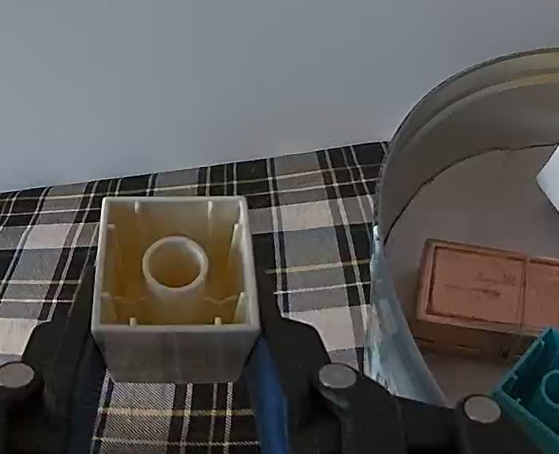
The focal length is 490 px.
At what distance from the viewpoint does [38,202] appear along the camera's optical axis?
10.42 inches

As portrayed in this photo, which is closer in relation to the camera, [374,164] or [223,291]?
[223,291]

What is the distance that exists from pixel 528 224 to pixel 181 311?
0.165m

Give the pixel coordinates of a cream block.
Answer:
[176,293]

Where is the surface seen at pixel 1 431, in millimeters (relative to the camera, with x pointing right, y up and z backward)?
(-39, -33, -61)

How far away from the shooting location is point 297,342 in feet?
0.318

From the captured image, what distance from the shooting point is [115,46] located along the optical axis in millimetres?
231

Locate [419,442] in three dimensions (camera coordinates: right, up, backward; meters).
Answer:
(0.025, -0.037, -0.077)

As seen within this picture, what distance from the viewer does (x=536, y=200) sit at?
211 millimetres

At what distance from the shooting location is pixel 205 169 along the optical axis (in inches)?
10.93

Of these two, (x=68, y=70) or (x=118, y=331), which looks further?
(x=68, y=70)

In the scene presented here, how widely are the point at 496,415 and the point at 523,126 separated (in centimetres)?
17.0

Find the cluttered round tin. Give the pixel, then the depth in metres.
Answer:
(447, 116), 0.183 metres

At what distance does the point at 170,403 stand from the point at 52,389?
10.0 centimetres

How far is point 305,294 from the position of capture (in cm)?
20.5

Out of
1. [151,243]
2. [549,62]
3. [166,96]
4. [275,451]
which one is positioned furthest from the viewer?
[166,96]

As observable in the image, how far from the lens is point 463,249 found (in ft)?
0.607

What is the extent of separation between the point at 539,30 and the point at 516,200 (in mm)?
122

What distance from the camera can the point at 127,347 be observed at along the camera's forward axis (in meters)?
0.097
